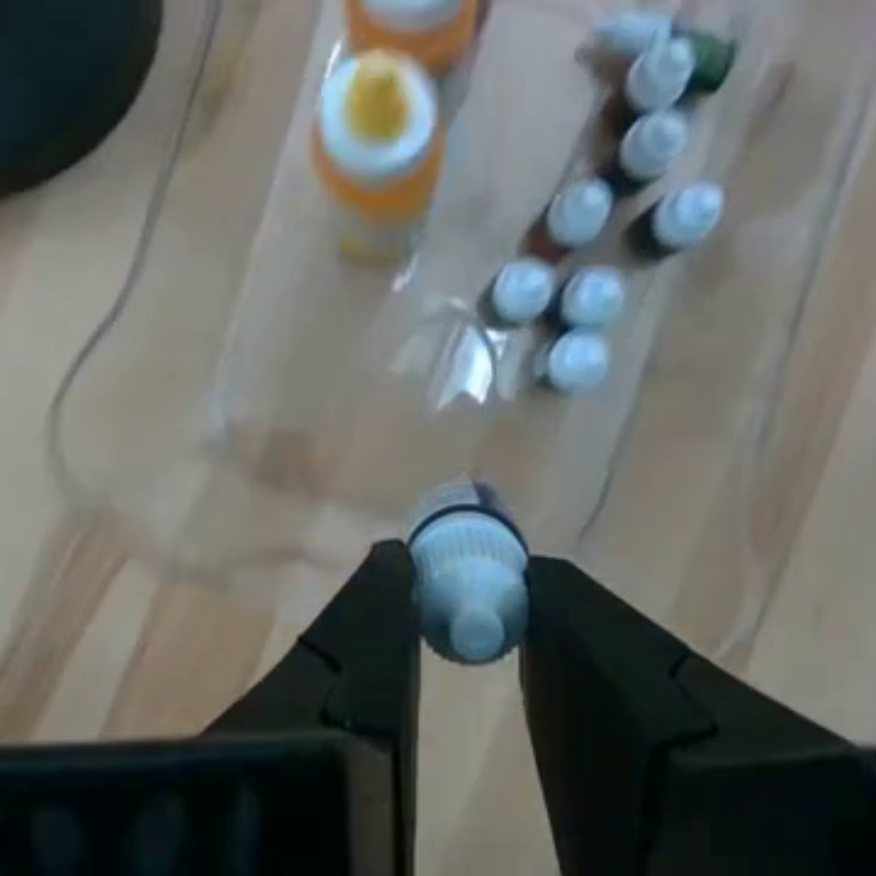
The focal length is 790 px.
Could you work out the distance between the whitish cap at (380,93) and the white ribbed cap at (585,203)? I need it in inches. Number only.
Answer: 3
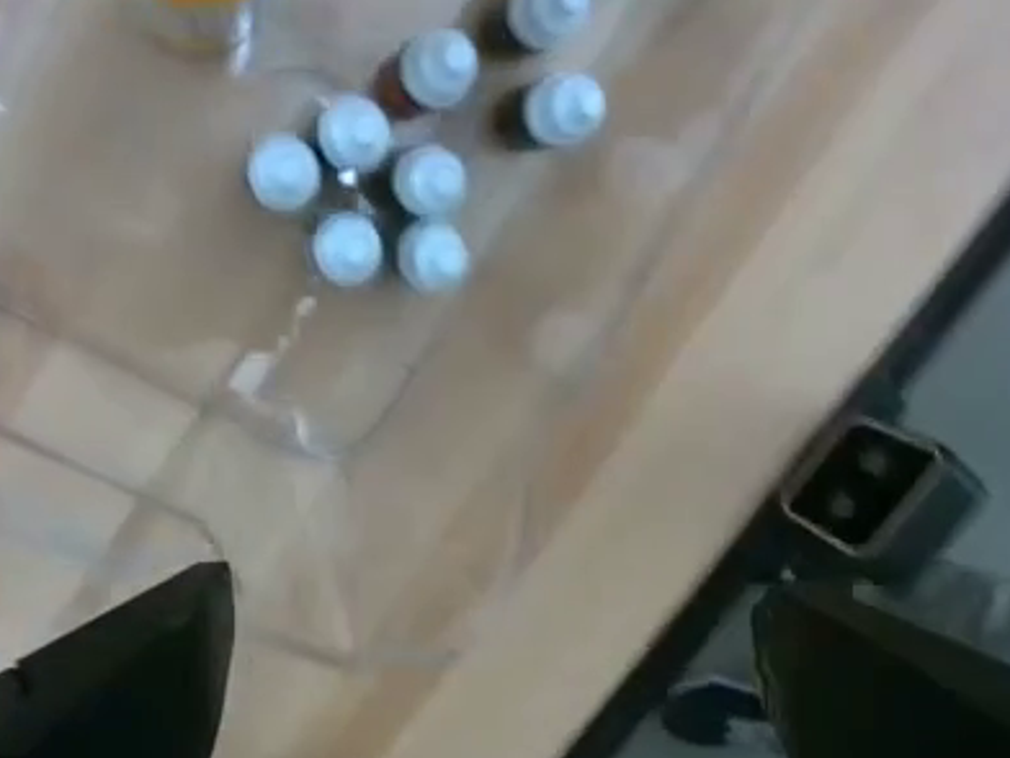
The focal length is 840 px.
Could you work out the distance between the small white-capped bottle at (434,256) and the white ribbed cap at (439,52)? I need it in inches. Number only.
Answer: 2
